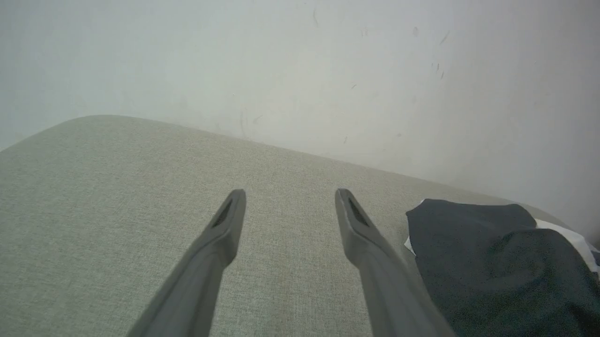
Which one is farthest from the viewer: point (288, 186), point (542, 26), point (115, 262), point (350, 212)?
point (542, 26)

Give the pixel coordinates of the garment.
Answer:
(492,261)

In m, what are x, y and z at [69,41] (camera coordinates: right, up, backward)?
(-0.496, 0.263, -0.469)

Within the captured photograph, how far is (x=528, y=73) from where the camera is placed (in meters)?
0.488

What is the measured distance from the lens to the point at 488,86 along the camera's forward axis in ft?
1.666

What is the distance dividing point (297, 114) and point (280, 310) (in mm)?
440

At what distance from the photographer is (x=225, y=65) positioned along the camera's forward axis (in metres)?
0.496

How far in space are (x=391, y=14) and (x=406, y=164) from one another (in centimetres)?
36.7

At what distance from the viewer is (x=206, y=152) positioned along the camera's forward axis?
14.07 inches

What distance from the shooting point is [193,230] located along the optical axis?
0.225m

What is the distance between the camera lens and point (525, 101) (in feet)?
1.721

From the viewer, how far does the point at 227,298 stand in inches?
7.17

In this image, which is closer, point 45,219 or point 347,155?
point 45,219

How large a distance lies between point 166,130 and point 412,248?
0.417 m

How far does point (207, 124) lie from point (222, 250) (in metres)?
0.551

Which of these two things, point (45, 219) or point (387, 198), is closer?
point (45, 219)

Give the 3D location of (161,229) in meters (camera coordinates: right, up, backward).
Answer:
(-0.131, -0.064, -0.219)

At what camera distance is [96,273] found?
0.579 ft
